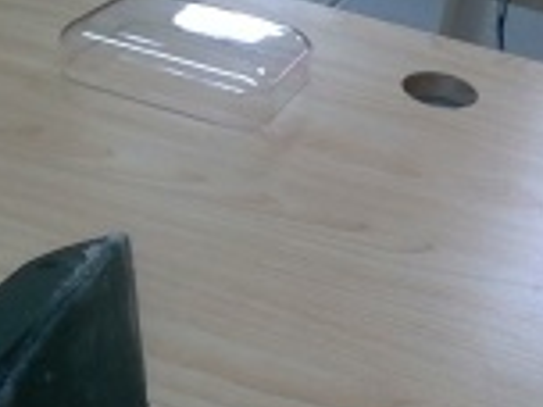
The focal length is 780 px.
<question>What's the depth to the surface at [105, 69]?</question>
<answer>Maybe 46.5 cm.</answer>
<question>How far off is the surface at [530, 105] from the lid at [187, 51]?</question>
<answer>About 21.2 cm, straight-line.</answer>
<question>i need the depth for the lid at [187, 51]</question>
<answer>Estimated at 45.5 cm.</answer>
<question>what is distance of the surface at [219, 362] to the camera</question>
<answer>About 29.5 cm.</answer>
